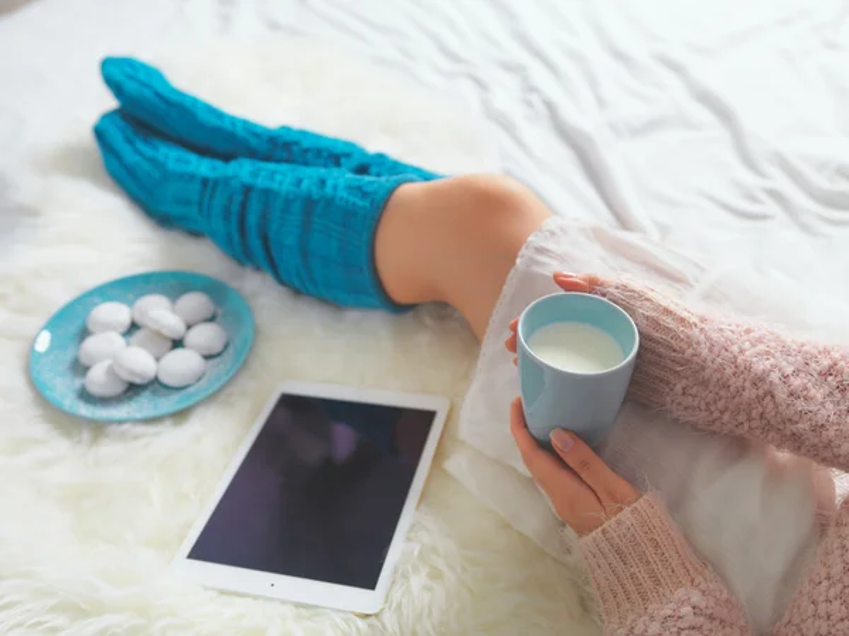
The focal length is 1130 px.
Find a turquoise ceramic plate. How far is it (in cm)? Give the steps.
Pixel: (135, 399)
Edge pixels: (30, 376), (251, 320)
Apparent size = sqrt((251 - 30)**2 + (376 - 320)**2) = 228 px
Real size ~ 21.7 cm
Depth = focal length * real size / apparent size = 1130 * 21.7 / 228 = 107.5 cm
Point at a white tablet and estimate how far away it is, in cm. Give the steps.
Pixel: (319, 496)
Edge pixels: (211, 587), (440, 397)
Apparent size = sqrt((440 - 211)**2 + (587 - 397)**2) = 298 px
Real size ~ 25.7 cm
Depth = focal length * real size / apparent size = 1130 * 25.7 / 298 = 97.5 cm
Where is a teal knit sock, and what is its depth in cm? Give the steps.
Pixel: (235, 132)
Edge pixels: (105, 81), (436, 177)
Apparent size = sqrt((436 - 105)**2 + (177 - 81)**2) = 345 px
Real size ~ 38.6 cm
Depth = focal length * real size / apparent size = 1130 * 38.6 / 345 = 126.4 cm
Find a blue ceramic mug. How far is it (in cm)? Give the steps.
Pixel: (569, 386)
Edge pixels: (569, 430), (582, 294)
Apparent size = sqrt((582 - 569)**2 + (430 - 294)**2) = 137 px
Real size ~ 9.8 cm
Depth = focal length * real size / apparent size = 1130 * 9.8 / 137 = 80.8 cm
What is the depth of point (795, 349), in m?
0.844
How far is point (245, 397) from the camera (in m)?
1.058
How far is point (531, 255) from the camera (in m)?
0.944
